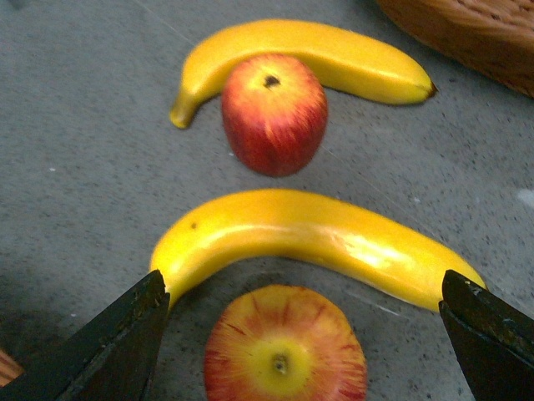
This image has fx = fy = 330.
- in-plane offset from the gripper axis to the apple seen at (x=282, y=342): Left by 3 millimeters, then down by 44 millimeters
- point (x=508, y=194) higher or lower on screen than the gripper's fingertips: Higher
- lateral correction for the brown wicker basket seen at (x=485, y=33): Right by 141 millimeters
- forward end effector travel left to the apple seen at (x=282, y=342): 10 millimeters
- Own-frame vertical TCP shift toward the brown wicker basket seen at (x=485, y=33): Up
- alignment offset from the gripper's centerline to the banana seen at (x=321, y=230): Right by 20 millimeters, then down by 31 millimeters
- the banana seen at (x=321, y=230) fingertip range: 80 millimeters
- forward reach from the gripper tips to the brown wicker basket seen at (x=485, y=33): 177 millimeters
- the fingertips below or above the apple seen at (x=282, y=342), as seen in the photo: Above
